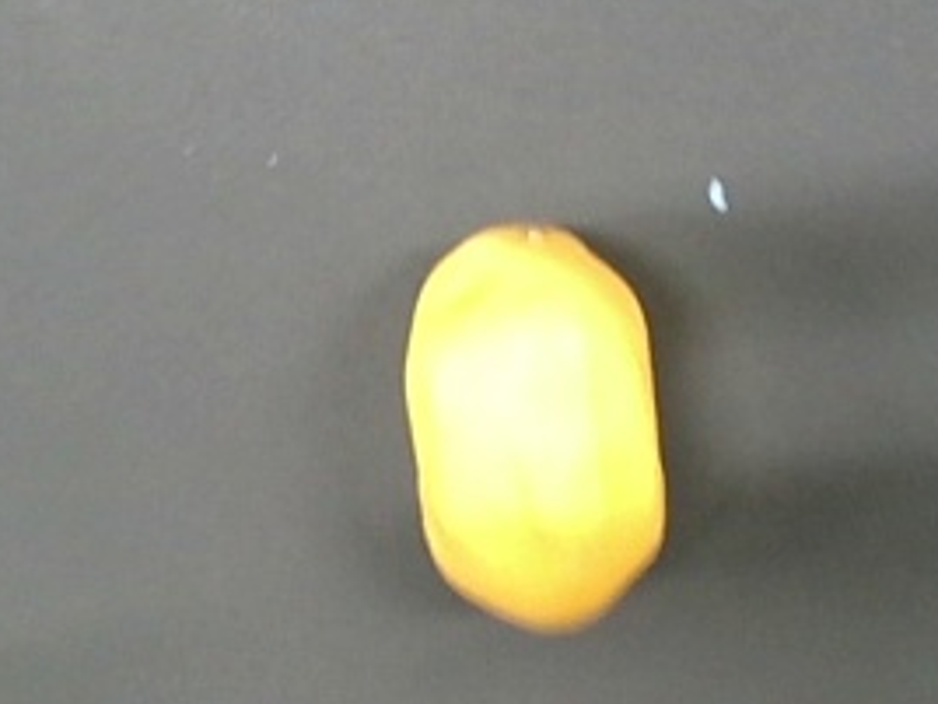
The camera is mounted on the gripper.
I need the width of the potato. Report lengths in cm.
Answer: 5.4 centimetres.
Before I go further, how long is the potato, in cm?
Answer: 9.0 centimetres.
